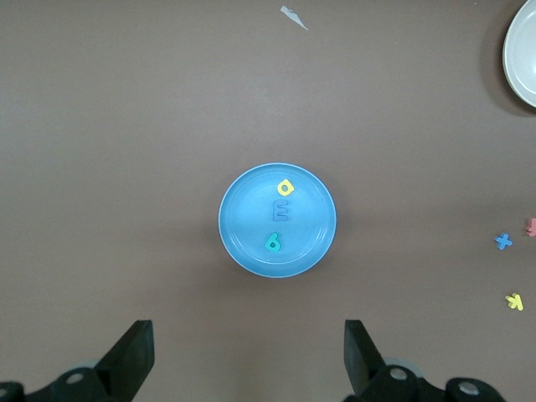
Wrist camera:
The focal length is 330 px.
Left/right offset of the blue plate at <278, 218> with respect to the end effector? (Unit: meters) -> 0.023 m right
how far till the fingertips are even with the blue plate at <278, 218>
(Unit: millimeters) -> 399 mm
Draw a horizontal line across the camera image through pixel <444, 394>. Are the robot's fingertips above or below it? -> above
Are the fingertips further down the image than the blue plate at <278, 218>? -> yes
